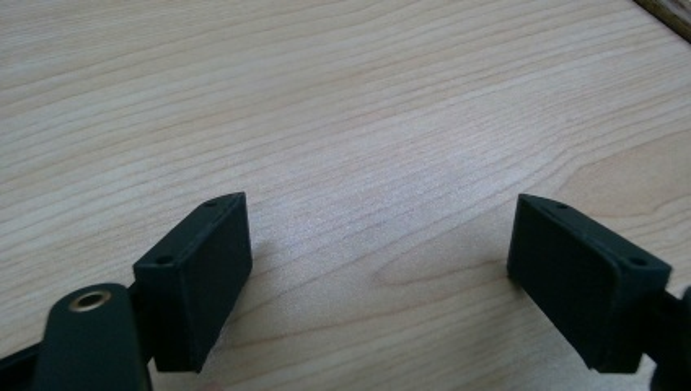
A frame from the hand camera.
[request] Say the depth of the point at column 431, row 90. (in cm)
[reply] Depth: 14 centimeters.
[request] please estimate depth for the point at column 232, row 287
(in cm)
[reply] 8 centimeters or so.
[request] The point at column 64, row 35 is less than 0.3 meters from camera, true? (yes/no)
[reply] yes
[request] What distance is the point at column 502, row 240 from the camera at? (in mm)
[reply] 109 millimeters.
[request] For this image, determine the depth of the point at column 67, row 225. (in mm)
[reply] Close to 109 millimeters.
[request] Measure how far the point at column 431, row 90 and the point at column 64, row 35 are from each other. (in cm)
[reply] About 16 centimeters apart.
